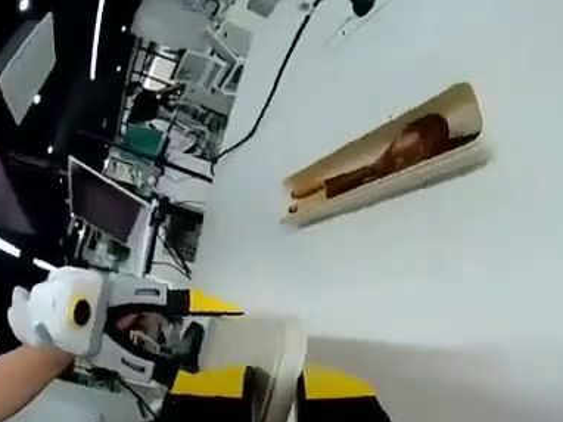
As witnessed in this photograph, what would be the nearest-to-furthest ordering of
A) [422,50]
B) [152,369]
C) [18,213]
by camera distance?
[152,369], [422,50], [18,213]

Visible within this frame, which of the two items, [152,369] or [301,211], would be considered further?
[301,211]

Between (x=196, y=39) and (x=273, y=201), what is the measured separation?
21.237ft

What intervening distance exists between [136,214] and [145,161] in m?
1.310

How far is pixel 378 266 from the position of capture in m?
0.229

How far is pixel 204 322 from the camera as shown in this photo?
52.0cm

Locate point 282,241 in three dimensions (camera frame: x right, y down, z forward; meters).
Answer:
(0.001, 0.036, 0.372)

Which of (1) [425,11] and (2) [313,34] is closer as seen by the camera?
(1) [425,11]

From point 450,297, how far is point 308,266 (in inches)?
6.29

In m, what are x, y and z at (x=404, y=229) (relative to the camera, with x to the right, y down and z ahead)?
(0.091, 0.013, 0.218)

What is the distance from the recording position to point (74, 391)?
286.3 cm

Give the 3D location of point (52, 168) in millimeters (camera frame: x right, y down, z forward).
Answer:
(-674, -134, 737)

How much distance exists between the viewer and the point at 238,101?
32.86 inches

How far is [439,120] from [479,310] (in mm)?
123

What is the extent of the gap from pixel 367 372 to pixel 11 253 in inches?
199.12

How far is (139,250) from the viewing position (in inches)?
29.19

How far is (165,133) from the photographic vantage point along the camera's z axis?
1856 millimetres

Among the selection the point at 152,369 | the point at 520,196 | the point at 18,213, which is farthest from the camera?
the point at 18,213

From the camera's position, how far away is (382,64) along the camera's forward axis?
0.301 metres

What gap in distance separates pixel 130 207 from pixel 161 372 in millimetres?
585

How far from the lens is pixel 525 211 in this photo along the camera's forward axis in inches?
5.44

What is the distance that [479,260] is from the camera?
0.517 feet

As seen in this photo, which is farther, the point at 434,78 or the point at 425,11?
the point at 425,11
